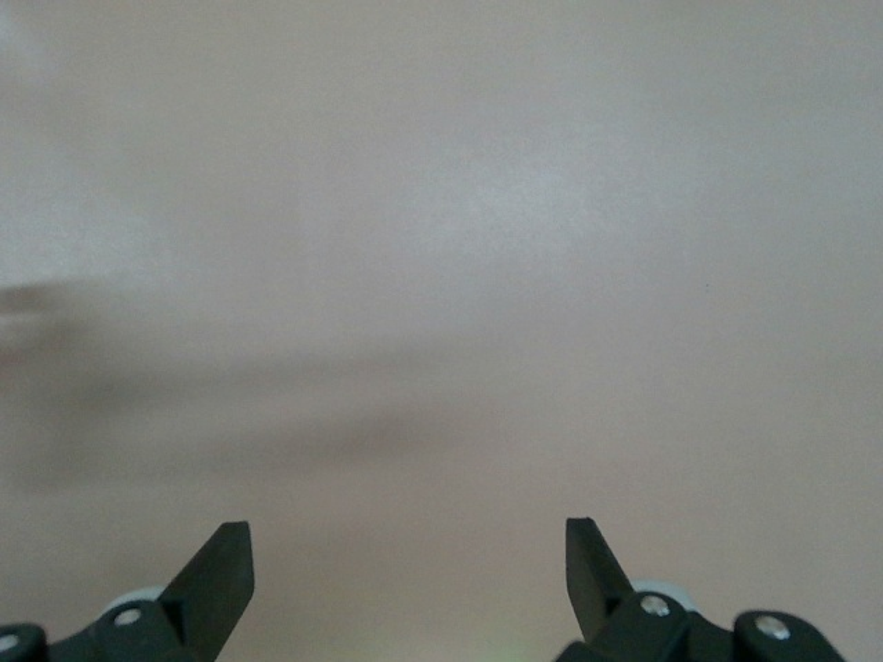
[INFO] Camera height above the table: 628mm
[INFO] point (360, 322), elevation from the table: 0mm
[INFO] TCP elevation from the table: 472mm
